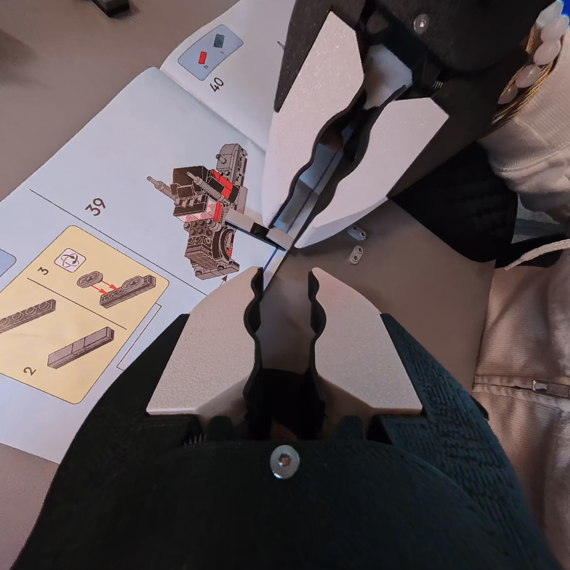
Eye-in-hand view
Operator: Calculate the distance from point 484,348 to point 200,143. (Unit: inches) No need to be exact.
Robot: Around 11 inches.
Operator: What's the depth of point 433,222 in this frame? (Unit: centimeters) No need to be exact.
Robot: Around 22 centimeters.
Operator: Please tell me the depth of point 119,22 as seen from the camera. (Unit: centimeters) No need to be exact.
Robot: Around 16 centimeters.
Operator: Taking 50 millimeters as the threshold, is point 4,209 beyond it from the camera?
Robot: Yes.
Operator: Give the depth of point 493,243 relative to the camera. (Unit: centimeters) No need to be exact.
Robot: Around 23 centimeters.
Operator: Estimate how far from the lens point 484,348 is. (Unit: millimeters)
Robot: Around 212 millimeters.
